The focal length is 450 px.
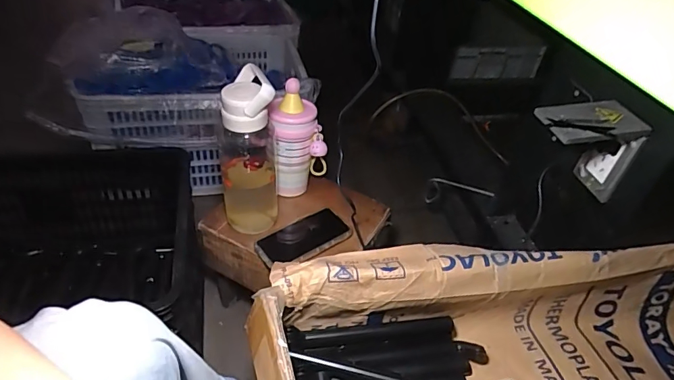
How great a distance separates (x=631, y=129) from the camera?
0.539 meters

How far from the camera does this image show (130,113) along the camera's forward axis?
3.193 ft

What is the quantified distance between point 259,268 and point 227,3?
94.9cm

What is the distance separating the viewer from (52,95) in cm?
93.5

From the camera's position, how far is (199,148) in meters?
1.081

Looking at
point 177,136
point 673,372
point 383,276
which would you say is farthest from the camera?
point 177,136

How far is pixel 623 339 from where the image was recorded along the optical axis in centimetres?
70.3

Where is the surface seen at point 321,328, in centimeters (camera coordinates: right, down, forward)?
(-2.2, 19.1, 61.3)

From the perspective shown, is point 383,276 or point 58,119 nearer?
point 383,276

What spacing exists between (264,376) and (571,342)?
47.9cm

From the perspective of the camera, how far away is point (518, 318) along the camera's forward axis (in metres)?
0.696

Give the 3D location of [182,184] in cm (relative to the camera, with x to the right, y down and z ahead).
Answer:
(-30.4, -1.1, 87.6)

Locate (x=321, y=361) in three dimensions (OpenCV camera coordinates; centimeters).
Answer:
(-2.0, 22.3, 58.1)

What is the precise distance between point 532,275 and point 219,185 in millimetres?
824

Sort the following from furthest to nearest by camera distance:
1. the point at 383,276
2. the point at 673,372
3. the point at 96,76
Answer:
the point at 96,76
the point at 673,372
the point at 383,276

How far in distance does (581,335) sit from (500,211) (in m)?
0.287

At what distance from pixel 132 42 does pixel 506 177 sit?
92.4 centimetres

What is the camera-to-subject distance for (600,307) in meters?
0.706

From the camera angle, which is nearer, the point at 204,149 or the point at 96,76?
the point at 96,76

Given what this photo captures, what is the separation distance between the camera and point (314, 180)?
0.881 metres

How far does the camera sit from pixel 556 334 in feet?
2.274

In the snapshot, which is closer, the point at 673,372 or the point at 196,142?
the point at 673,372

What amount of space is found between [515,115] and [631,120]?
1.022 metres
